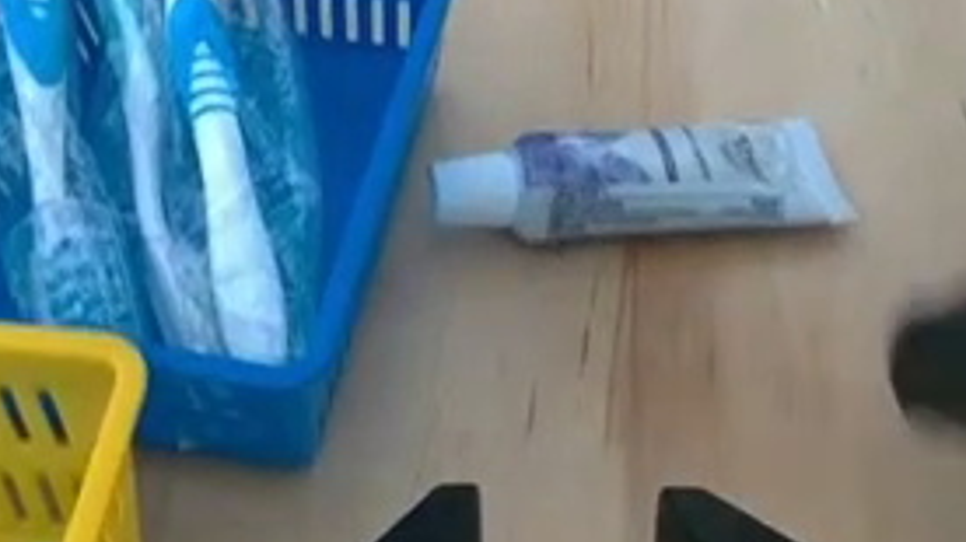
Question: Is the breadth of the white-and-blue mini tube at <645, 180> smaller than 4 cm?
Options: No | Yes
Answer: Yes

